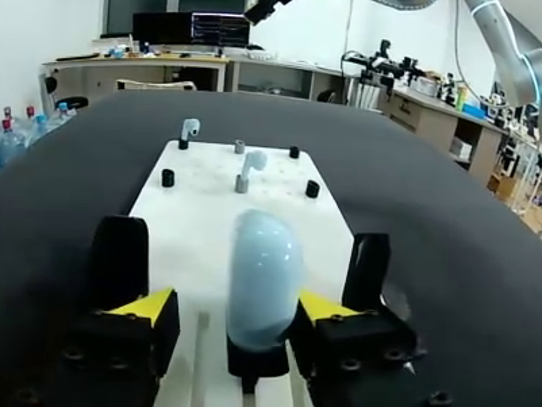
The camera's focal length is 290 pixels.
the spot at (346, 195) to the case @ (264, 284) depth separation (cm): 18.5
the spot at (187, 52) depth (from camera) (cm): 206.6
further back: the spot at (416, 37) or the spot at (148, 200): spot at (416, 37)
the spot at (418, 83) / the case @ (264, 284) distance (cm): 272.6
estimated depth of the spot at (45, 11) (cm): 139.8
